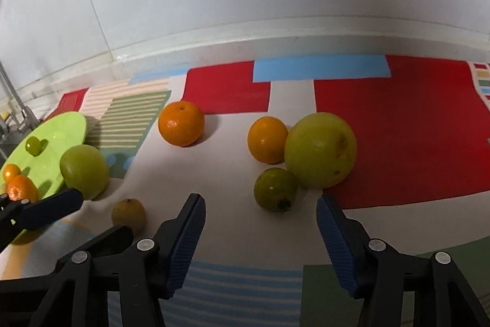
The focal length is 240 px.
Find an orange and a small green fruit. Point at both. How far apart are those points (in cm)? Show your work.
Orange: at (267, 139), depth ≈ 16.8 cm
Small green fruit: at (275, 189), depth ≈ 14.0 cm
Gap across the image ≈ 2.9 cm
Depth gap = 16.8 - 14.0 = 2.8 cm
Straight-line distance = √(gap across the image² + depth gap²) = √(2.9² + 2.8²) = 4.0 cm
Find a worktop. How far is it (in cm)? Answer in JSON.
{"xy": [241, 47], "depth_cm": 27.9}
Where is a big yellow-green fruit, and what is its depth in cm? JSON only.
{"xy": [320, 150], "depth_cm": 13.4}
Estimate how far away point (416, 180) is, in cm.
14.8
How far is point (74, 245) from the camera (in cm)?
13.9
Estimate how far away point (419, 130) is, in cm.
18.0
